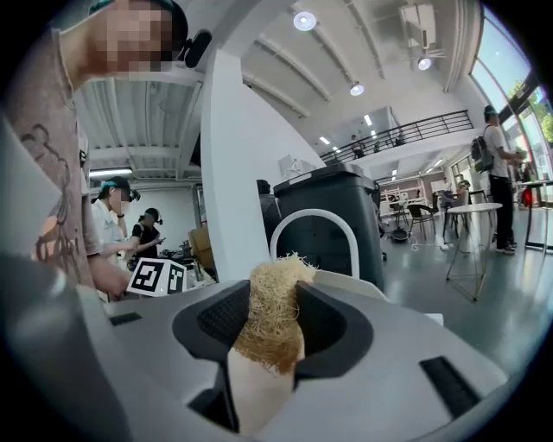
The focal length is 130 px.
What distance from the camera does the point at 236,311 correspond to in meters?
0.084

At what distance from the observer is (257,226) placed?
2.200ft

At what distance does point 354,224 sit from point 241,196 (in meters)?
0.559

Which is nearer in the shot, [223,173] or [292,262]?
[292,262]

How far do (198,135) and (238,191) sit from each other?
196.3cm

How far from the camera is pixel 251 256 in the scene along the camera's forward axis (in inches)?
24.44

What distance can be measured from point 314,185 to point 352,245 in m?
0.447

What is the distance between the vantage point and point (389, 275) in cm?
121.1

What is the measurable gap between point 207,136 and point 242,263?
665mm

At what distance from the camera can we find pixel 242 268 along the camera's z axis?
58.2 centimetres

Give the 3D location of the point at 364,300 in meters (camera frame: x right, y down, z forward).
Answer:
(0.054, 0.050, 0.062)

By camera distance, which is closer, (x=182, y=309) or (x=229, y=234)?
(x=182, y=309)

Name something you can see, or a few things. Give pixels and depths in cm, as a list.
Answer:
- tan loofah scrubber [272,316]: 9.7 cm

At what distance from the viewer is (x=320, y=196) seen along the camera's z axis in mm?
640

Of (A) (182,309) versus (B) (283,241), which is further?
(B) (283,241)

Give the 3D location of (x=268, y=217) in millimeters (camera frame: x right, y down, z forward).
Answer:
(-63, 0, 1078)

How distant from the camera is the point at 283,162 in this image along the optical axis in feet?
7.228

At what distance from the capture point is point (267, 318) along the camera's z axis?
97mm
